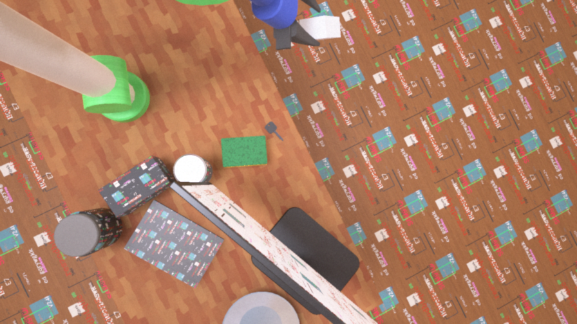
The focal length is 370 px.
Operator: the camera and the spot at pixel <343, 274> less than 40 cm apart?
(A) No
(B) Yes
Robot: A
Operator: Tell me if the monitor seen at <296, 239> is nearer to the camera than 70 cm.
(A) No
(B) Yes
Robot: A
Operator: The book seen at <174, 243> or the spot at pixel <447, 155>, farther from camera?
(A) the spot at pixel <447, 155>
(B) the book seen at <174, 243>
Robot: A
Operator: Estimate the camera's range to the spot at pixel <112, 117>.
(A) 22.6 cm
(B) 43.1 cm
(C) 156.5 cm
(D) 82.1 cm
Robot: D
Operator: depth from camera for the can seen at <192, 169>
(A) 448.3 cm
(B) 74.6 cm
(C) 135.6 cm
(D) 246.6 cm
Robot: B
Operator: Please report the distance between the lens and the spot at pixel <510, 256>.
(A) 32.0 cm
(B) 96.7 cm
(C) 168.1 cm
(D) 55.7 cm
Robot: C
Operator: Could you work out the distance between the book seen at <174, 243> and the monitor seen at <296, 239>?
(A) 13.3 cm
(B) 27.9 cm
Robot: B
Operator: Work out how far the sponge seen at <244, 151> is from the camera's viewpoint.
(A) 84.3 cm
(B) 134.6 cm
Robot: A
